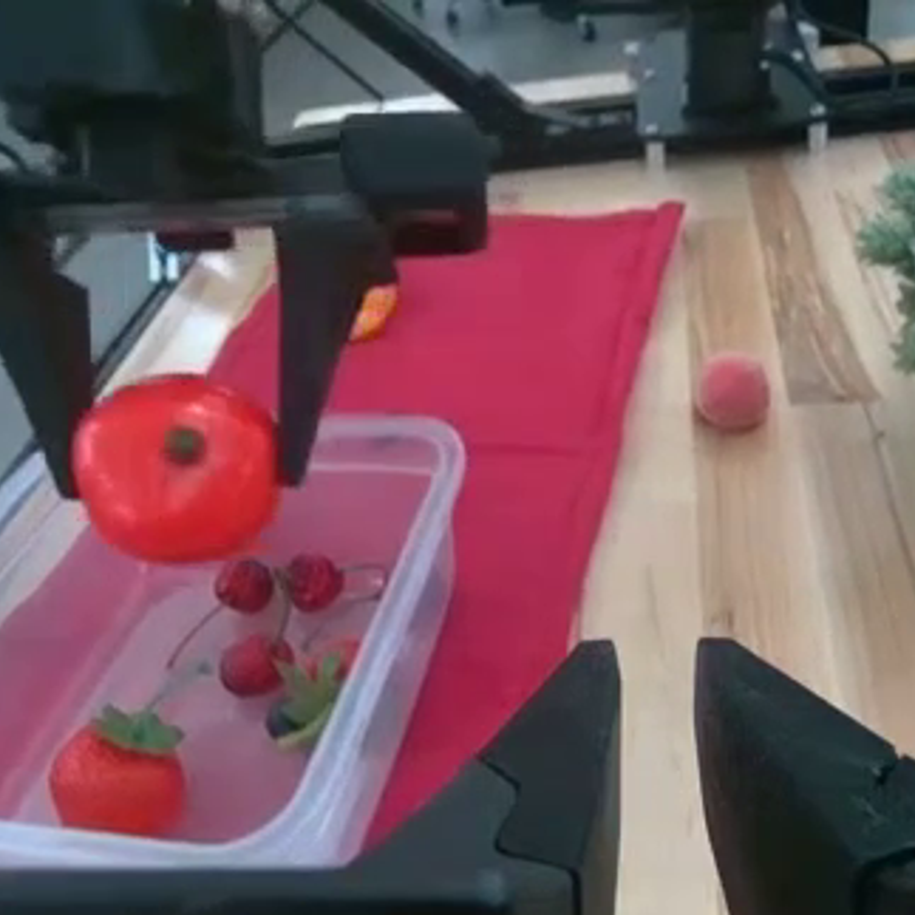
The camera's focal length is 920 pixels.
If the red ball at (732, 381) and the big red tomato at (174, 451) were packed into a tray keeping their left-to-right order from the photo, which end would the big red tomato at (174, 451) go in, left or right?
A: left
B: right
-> A
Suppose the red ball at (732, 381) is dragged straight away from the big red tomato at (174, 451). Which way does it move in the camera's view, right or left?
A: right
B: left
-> A
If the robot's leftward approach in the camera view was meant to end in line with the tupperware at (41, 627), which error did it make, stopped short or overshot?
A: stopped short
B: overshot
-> A
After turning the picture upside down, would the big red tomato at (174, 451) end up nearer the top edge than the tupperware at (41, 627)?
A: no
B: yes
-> A
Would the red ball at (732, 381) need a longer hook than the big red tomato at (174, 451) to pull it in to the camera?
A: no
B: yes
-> B
